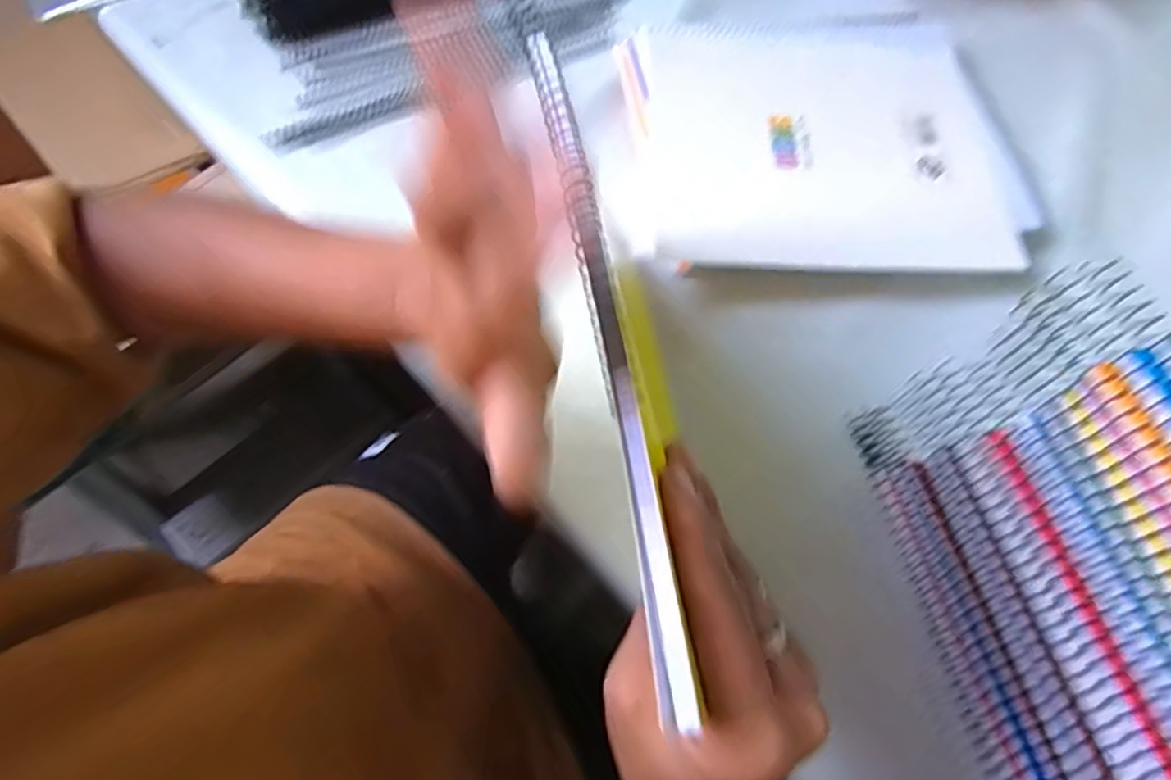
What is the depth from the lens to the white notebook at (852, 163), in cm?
47.7
